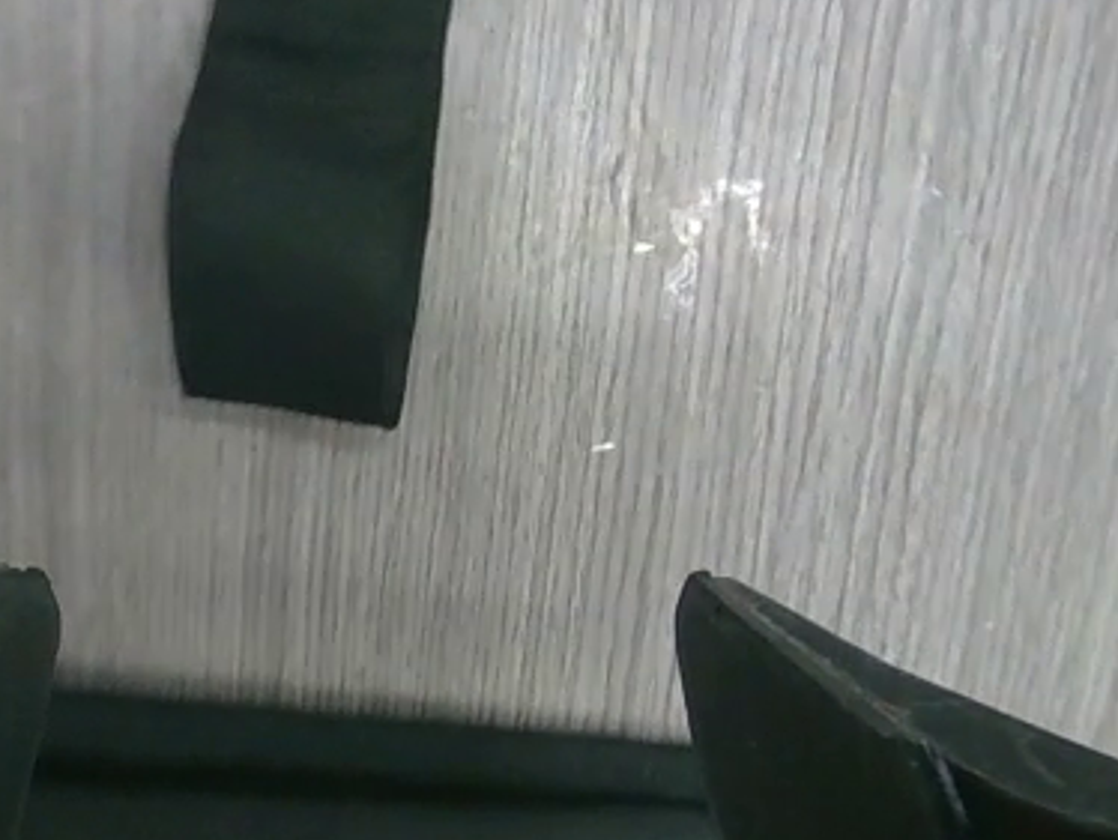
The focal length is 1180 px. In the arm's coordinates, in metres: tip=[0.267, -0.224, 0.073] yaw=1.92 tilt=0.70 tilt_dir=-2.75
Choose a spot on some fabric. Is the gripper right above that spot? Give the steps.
Fabric: pixel (306, 150)
Where the gripper would land: (381, 504)
Offset right in the image ≈ -0.011 m
Offset up in the image ≈ 0.059 m
Image right, in the arm's axes = (cos(yaw), sin(yaw)) = (cos(1.92), sin(1.92)) = (-0.342, 0.940)
Image up, in the arm's axes = (-sin(yaw), cos(yaw)) = (-0.940, -0.342)
Move = offset right * image right + offset up * image up = -0.011 * (-0.342, 0.940) + 0.059 * (-0.940, -0.342) = (-0.052, -0.031) m
New position = tip + move = (0.267, -0.224) + (-0.052, -0.031) = (0.215, -0.255) m
Length of the move = sqrt((-0.052)^2 + (-0.031)^2) = 0.061 m
Lined up (within 0.02 m)? 0.061 >= 0.02, so no
